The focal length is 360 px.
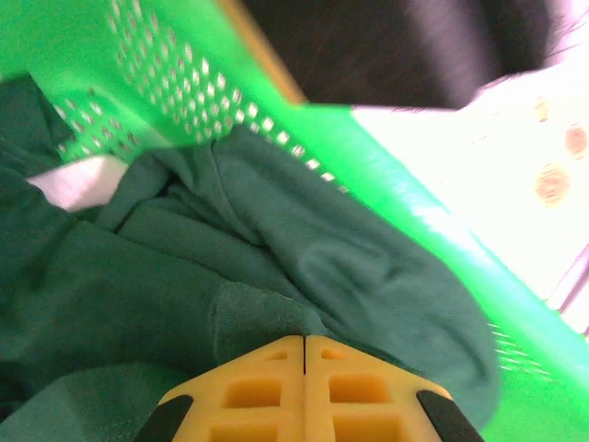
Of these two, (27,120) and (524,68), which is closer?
(524,68)

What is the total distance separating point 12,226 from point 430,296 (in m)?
0.182

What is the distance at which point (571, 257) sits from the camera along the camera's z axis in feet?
0.860

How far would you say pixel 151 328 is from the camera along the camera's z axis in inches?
5.14

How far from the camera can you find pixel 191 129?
0.573 feet

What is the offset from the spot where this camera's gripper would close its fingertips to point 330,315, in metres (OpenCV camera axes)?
(0.010, 0.000, 0.036)

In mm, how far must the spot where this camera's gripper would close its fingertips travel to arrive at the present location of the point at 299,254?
35

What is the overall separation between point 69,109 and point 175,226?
0.101 m

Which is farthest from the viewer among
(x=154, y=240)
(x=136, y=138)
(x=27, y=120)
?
(x=136, y=138)

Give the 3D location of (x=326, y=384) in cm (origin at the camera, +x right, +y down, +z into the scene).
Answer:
(0.5, 3.0, 6.7)

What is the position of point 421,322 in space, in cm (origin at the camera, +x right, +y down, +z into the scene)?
(4.9, 4.0, 14.1)

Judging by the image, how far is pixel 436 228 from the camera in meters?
0.130

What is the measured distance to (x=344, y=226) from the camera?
0.130 meters

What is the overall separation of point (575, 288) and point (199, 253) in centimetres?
26.8

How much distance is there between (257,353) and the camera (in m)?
0.080

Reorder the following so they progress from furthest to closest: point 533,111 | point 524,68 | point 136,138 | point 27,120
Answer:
point 533,111
point 136,138
point 27,120
point 524,68

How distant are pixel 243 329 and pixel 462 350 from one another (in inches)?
3.94

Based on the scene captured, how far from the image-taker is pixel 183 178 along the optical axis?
14.4cm

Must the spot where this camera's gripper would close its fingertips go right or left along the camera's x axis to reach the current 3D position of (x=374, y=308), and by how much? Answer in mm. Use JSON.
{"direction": "right", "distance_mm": 27}

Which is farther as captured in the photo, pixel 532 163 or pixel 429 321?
pixel 532 163

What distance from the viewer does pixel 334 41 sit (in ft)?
0.212

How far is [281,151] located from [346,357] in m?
0.082

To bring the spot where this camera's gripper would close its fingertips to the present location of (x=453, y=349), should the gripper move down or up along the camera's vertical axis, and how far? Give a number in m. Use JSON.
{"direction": "down", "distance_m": 0.019}

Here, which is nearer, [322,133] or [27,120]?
[322,133]

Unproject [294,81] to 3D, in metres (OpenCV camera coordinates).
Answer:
(-0.001, -0.030, 0.078)

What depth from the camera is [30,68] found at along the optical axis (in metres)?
0.176

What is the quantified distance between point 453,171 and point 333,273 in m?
0.153
